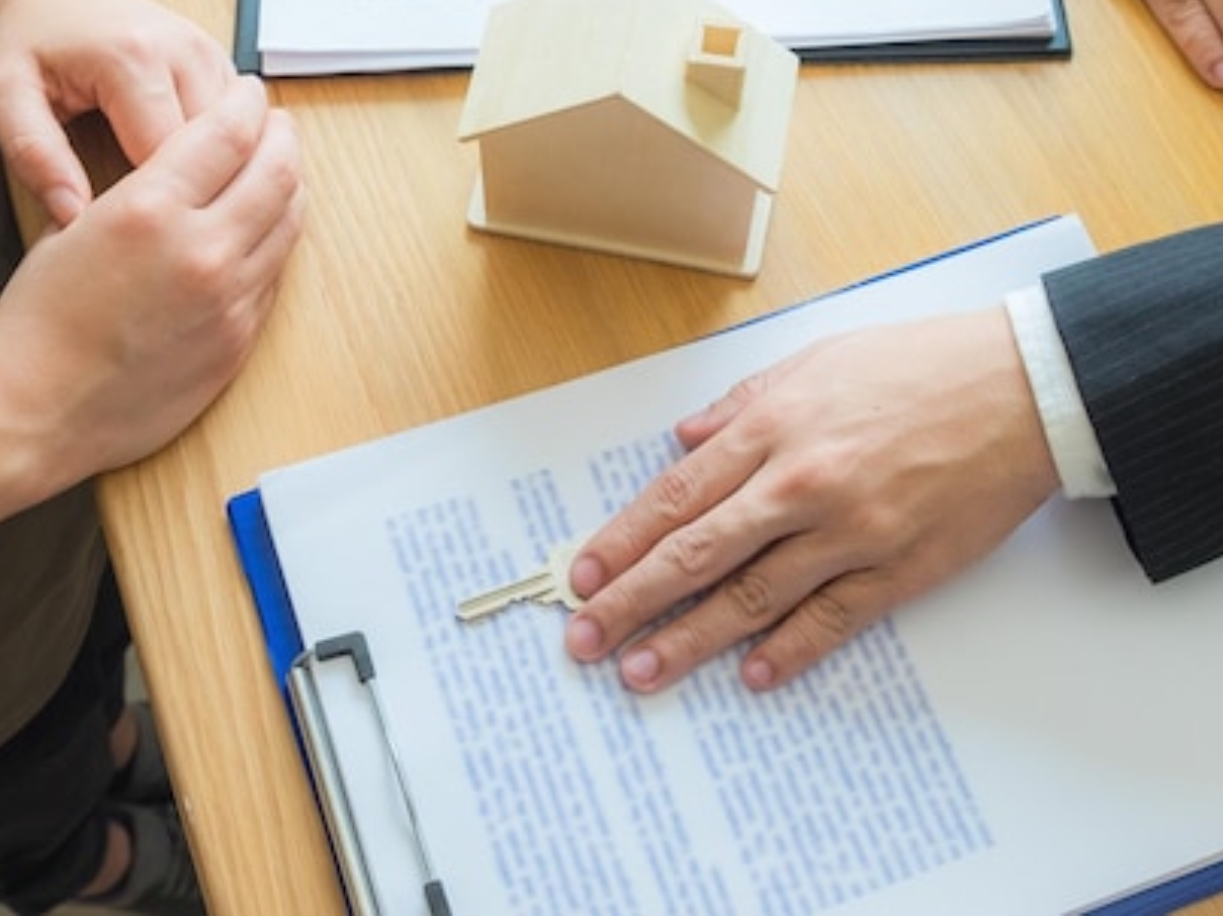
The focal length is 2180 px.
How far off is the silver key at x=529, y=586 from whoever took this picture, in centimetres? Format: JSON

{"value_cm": 72.8}

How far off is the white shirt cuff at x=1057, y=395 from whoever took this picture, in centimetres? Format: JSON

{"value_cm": 74.3}

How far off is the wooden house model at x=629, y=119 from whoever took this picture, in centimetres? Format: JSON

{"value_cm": 73.5}

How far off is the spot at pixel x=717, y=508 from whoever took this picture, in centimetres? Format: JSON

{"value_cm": 72.9}

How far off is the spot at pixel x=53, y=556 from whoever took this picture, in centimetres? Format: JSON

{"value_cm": 94.9}

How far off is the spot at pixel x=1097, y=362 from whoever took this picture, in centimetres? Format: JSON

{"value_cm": 74.0}

